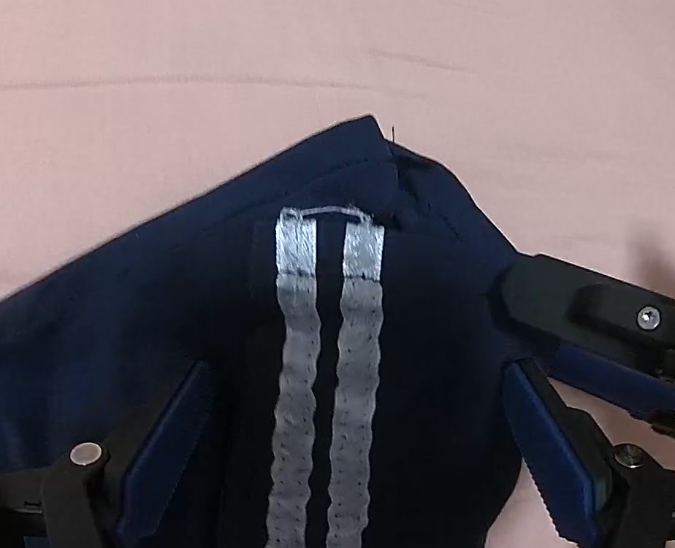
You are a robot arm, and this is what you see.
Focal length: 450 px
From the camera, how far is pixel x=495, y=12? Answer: Approximately 210 millimetres.
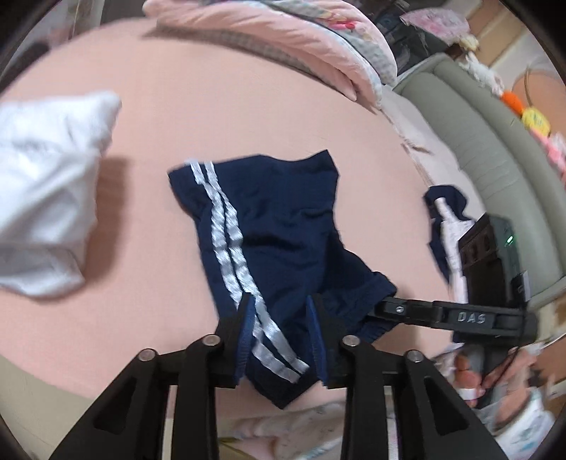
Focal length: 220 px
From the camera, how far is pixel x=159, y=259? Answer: Approximately 168 millimetres.
